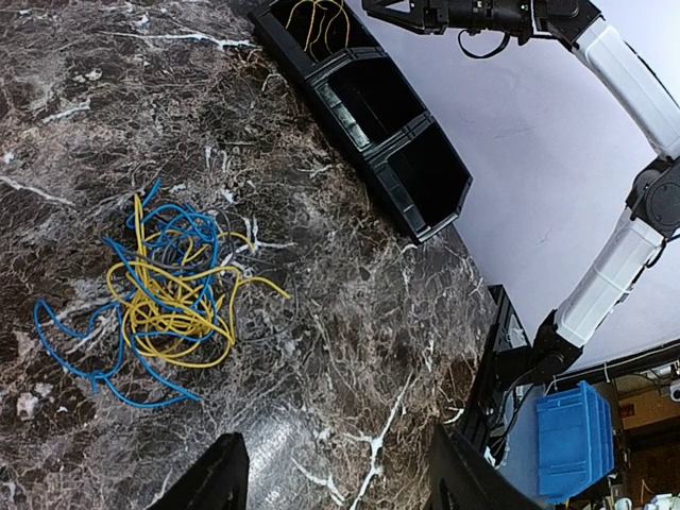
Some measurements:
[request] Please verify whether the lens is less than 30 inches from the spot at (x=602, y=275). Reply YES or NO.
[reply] YES
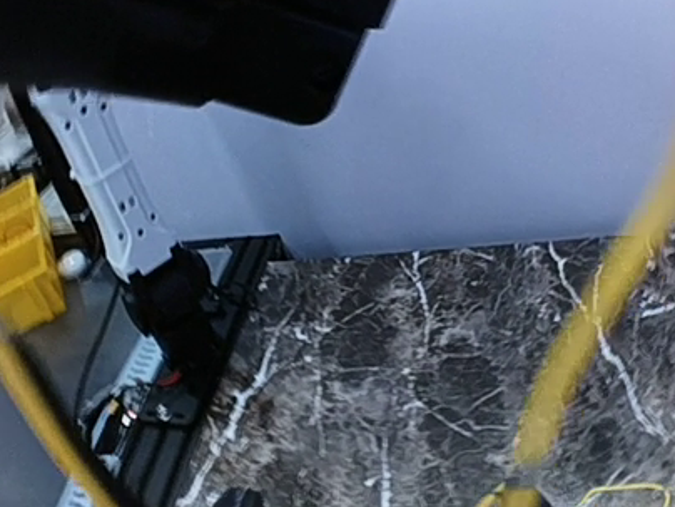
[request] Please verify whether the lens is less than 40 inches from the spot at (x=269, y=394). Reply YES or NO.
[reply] YES
